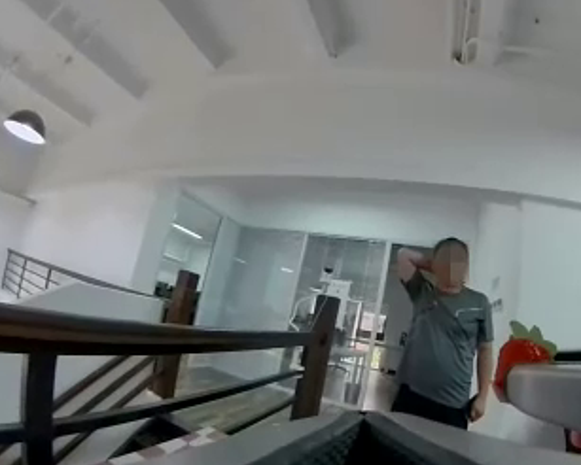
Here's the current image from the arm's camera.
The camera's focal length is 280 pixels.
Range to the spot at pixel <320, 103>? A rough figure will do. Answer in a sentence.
The spot at pixel <320, 103> is at a depth of 8 ft.
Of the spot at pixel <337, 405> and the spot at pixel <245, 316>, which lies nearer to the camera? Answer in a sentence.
Of the spot at pixel <337, 405> and the spot at pixel <245, 316>, the one in front from the camera's view is the spot at pixel <337, 405>.
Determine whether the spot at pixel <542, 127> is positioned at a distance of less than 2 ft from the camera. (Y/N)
N
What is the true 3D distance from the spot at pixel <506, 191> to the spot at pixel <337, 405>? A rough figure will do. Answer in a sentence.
The straight-line distance between the spot at pixel <506, 191> and the spot at pixel <337, 405> is 11 ft.
